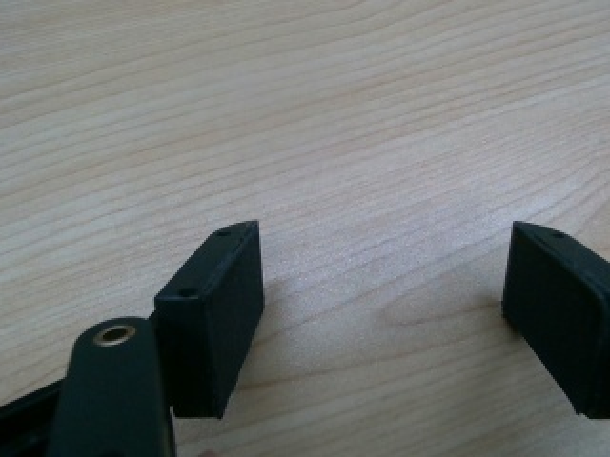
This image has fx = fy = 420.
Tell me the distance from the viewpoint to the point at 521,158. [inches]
4.9 in.
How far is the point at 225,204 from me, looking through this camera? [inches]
4.9 in.
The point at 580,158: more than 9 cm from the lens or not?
Yes.
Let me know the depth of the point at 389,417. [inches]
3.6 in.
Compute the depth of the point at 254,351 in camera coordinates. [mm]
103 mm.
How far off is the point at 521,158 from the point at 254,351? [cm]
9.9 cm.
